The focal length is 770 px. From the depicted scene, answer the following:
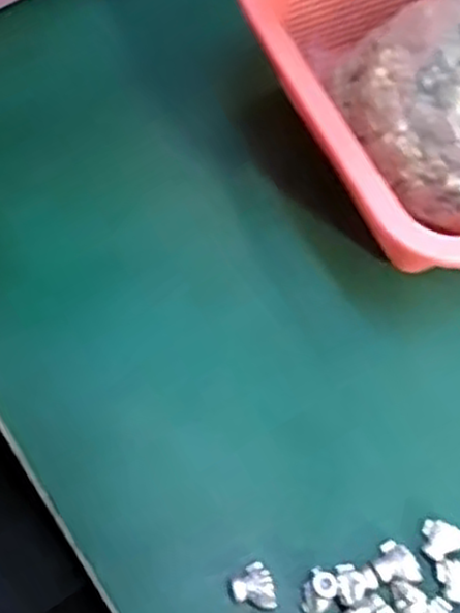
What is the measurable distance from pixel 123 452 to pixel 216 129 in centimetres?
18.4

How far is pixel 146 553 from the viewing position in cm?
32.3

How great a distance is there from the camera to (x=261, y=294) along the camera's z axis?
0.387m

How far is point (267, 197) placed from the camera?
410 millimetres

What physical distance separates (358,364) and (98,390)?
0.123m

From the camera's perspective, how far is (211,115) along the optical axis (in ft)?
1.388

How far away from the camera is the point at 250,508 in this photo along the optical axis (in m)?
0.335

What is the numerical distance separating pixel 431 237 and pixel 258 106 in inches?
6.04

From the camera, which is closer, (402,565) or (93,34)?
(402,565)

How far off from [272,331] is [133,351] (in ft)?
0.224

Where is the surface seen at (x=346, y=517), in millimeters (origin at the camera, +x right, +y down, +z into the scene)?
(51, 91, 335)

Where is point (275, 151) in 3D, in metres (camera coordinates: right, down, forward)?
(0.025, -0.085, 0.416)

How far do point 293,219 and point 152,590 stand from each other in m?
0.196

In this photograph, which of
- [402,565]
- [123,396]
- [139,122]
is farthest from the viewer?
[139,122]

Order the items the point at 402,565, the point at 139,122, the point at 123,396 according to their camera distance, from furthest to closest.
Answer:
1. the point at 139,122
2. the point at 123,396
3. the point at 402,565

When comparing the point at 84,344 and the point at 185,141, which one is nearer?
the point at 84,344

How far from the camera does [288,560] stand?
32.5cm

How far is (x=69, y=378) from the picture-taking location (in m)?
0.357

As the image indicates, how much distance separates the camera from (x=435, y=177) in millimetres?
339

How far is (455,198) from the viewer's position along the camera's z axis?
13.52 inches

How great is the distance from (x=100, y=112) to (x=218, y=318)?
13.3 centimetres

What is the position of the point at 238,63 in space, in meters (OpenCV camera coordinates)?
(0.005, -0.139, 0.435)

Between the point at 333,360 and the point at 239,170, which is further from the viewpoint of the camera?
the point at 239,170
